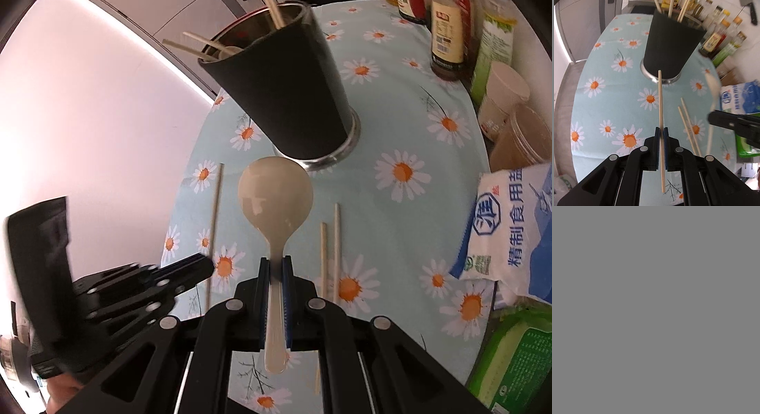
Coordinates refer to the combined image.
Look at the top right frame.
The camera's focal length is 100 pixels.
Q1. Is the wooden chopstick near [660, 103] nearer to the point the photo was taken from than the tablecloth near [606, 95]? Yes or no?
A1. Yes.

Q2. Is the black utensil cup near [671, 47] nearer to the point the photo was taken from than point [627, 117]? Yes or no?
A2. Yes.

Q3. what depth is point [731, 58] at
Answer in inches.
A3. Approximately 9.9 in.

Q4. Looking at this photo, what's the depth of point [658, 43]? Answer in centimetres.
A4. Approximately 15.9 cm.

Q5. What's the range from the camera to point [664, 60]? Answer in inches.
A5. Approximately 7.4 in.

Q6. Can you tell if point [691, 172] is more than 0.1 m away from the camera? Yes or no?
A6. No.

